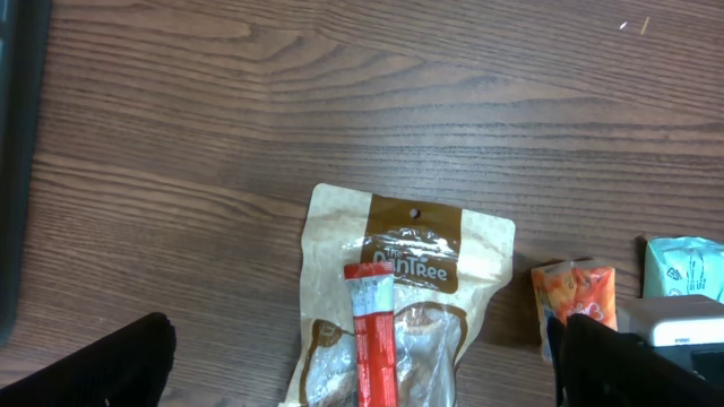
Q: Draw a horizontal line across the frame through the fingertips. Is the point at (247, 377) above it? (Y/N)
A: N
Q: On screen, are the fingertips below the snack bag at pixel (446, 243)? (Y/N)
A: Y
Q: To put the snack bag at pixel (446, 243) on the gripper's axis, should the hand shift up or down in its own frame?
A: down
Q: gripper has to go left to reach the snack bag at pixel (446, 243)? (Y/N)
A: N
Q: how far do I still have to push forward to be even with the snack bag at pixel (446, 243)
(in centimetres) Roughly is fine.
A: 16
